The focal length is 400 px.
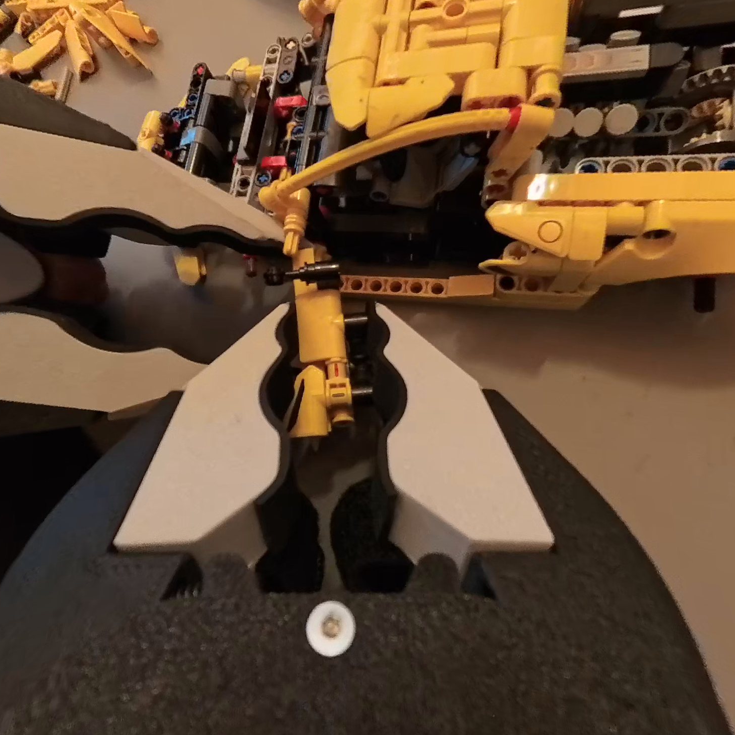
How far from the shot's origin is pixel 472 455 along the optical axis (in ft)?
0.263

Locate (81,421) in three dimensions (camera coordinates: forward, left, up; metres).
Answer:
(0.112, 0.083, -0.015)

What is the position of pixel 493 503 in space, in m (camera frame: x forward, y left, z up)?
(0.072, -0.021, -0.023)

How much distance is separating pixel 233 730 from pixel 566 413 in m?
0.135

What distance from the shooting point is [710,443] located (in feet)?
0.453

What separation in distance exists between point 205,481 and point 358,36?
0.404 feet

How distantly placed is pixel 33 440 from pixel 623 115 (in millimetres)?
252

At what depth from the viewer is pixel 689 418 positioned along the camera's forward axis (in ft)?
0.460

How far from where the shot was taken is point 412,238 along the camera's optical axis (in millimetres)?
153

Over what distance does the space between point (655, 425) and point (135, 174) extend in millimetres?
182

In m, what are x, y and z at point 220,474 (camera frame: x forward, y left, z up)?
(0.073, 0.027, -0.019)

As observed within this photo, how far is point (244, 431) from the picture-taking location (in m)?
0.082

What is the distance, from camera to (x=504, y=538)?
2.62 inches

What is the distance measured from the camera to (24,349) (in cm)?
10.4

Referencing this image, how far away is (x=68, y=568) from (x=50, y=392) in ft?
0.234

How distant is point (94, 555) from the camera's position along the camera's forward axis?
60mm

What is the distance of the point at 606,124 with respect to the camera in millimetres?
122

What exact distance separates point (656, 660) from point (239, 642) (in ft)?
0.168
